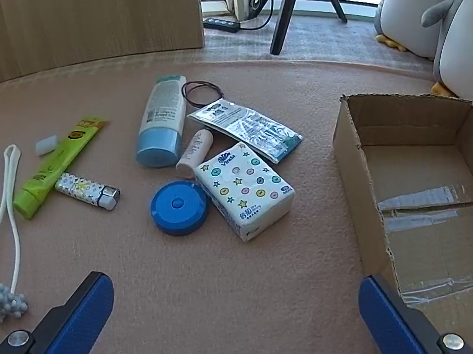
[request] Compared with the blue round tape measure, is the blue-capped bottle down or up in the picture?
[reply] Up
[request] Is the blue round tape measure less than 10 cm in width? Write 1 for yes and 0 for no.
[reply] 1
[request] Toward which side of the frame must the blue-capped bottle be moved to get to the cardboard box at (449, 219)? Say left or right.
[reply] Right
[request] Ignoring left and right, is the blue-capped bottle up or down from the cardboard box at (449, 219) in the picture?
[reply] Up
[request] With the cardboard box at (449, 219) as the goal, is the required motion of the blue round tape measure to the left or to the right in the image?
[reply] Right
